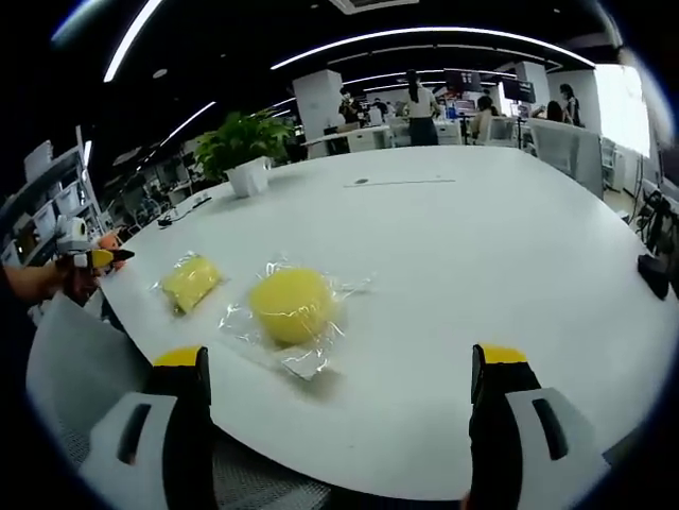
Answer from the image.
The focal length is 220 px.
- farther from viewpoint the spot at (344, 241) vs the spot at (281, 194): The spot at (281, 194).
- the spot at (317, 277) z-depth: 221 millimeters.
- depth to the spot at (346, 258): 307 millimeters.
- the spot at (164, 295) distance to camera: 324 millimeters.
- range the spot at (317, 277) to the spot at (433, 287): 123 millimeters.
